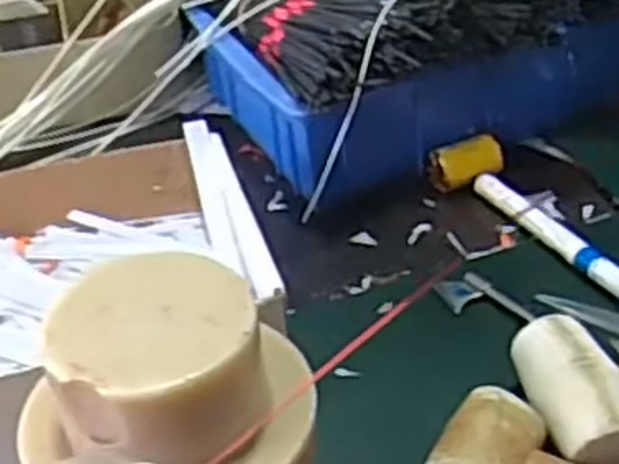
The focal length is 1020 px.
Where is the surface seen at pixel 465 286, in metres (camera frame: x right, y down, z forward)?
(0.093, 0.032, 0.605)

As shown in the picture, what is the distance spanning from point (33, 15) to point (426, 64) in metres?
0.31

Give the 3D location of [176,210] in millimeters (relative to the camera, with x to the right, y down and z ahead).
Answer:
(-82, -13, 638)

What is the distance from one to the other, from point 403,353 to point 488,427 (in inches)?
4.40

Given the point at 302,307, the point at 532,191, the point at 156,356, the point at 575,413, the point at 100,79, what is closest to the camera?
the point at 156,356

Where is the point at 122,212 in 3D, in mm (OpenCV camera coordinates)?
(-114, -12, 633)

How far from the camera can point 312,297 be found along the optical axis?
617mm

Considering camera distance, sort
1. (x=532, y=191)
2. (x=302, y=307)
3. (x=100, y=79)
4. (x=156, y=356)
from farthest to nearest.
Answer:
(x=100, y=79), (x=532, y=191), (x=302, y=307), (x=156, y=356)

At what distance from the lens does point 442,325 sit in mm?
578

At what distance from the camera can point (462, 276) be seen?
2.012 ft

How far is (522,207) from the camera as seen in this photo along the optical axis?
25.76 inches

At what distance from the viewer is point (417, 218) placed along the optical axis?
67.7cm

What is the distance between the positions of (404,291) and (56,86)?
0.31 meters

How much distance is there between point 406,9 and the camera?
0.64m

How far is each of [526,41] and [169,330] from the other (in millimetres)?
351

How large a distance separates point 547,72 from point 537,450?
0.34 m

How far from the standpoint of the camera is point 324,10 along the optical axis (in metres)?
0.68

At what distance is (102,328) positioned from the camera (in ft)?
1.22

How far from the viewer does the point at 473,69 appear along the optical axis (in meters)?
0.67

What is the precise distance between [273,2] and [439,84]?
5.35 inches

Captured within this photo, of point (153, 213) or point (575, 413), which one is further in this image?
point (153, 213)

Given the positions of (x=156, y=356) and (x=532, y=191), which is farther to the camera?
(x=532, y=191)

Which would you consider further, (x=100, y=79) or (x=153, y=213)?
(x=100, y=79)
